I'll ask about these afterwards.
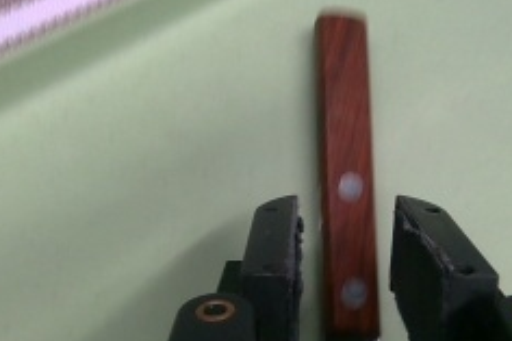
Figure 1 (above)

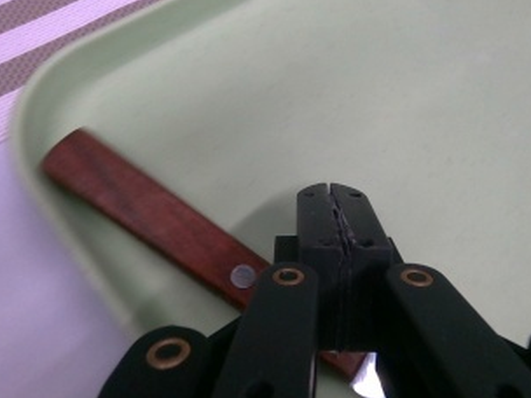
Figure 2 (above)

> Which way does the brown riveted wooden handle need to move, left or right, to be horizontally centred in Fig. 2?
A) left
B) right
B
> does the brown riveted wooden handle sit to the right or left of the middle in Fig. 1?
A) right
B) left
A
